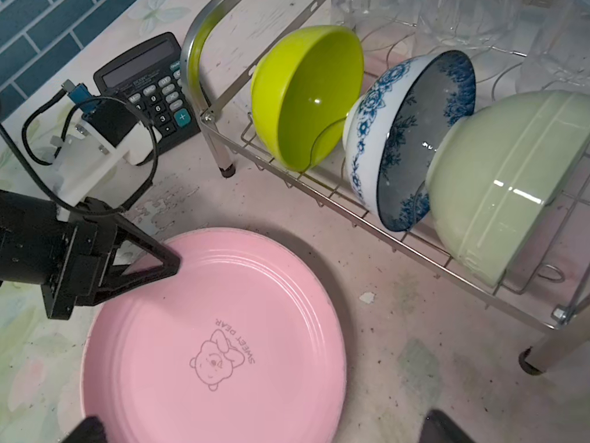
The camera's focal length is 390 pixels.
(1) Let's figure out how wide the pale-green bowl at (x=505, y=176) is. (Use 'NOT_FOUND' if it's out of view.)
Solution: 66 millimetres
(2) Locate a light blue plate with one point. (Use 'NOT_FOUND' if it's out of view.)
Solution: NOT_FOUND
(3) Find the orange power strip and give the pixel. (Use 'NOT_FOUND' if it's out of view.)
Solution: NOT_FOUND
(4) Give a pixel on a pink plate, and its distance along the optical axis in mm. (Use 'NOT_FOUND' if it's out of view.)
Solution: (x=214, y=363), 322 millimetres
